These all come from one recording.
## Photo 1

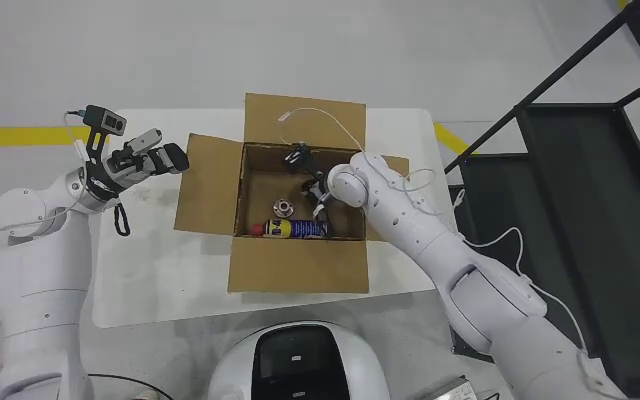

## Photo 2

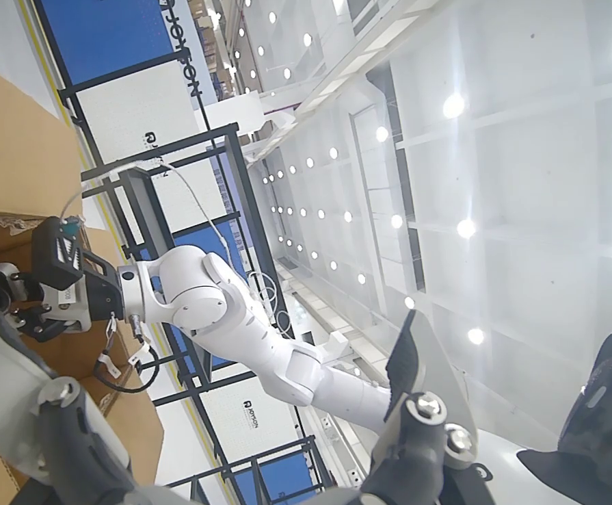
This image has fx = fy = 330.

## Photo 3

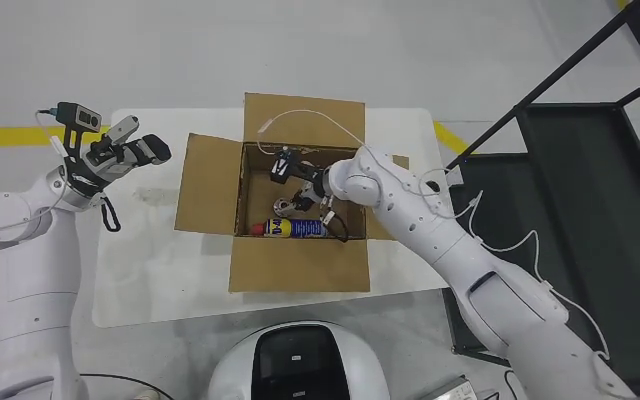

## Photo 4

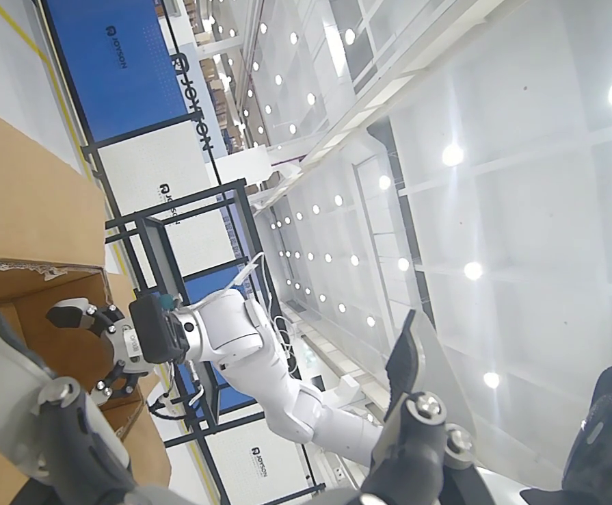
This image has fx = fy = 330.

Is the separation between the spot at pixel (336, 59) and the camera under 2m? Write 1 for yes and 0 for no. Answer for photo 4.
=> 0
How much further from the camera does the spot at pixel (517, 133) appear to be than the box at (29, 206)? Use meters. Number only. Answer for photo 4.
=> 4.40
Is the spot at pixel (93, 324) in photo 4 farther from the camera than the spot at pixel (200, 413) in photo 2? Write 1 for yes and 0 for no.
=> 0
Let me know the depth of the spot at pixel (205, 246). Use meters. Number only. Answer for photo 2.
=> 3.12
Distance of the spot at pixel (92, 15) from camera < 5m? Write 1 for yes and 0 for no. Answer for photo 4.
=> 1
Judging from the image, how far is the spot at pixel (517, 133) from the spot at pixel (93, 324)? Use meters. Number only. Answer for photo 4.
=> 5.43
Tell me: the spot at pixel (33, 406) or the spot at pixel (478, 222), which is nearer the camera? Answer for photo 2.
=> spot at pixel (33, 406)
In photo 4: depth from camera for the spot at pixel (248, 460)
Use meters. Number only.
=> 3.03
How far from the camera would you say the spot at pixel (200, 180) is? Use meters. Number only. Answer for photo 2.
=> 3.08
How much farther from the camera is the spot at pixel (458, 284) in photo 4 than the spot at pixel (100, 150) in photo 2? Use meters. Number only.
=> 2.66
